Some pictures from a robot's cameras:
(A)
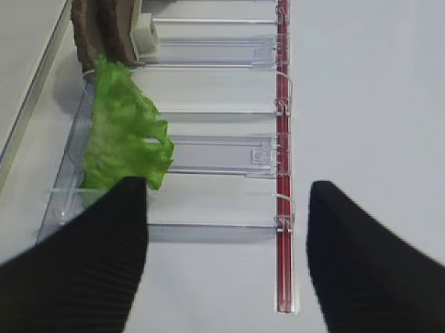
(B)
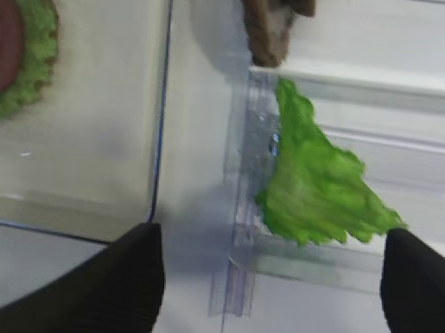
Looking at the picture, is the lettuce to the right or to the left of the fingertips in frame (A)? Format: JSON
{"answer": "left"}
